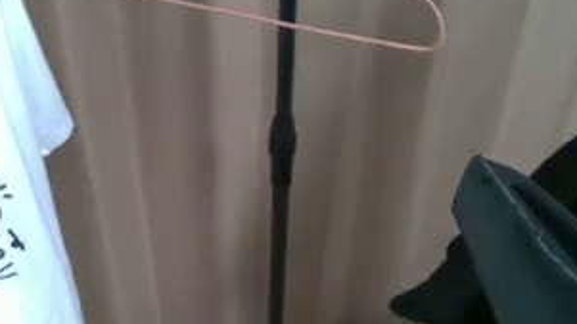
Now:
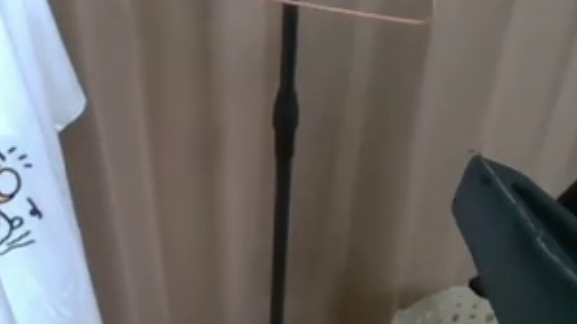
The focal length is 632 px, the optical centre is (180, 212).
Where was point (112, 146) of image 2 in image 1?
[100, 170]
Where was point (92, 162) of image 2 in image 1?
[80, 186]
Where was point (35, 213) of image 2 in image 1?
[17, 245]
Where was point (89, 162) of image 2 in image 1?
[76, 187]
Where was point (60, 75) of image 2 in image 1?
[44, 98]
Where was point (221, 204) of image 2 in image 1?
[217, 227]
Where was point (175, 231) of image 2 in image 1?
[169, 253]
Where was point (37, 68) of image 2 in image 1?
[17, 91]
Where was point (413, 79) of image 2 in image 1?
[419, 96]
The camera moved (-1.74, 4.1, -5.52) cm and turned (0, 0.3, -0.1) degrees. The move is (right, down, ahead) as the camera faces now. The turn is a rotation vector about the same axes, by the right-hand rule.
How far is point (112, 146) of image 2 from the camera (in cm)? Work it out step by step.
In image 1: (100, 170)
Lens distortion: small
Corrected for the turn = (100, 170) rotated by (0, -0.3, 0.1) degrees = (97, 170)
Parallax in y = 170 − 146 = 24 px
Pixels from centre = 170 − 212 = -42 px
Depth = (focal length × move down − pixels from centre × move ahead) / parallax = (632 × 4.1 − (-42) × (-5.52)) / 24 = (2591.2 − 231.84) / 24 = 2359.36 / 24 = 98.3 cm
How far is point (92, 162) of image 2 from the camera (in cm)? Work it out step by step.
In image 1: (80, 186)
Lens distortion: small
Corrected for the turn = (80, 186) rotated by (0, -0.3, 0.1) degrees = (77, 186)
Parallax in y = 186 − 162 = 24 px
Pixels from centre = 186 − 212 = -26 px
Depth = (focal length × move down − pixels from centre × move ahead) / parallax = (632 × 4.1 − (-26) × (-5.52)) / 24 = (2591.2 − 143.52) / 24 = 2447.68 / 24 = 102.0 cm
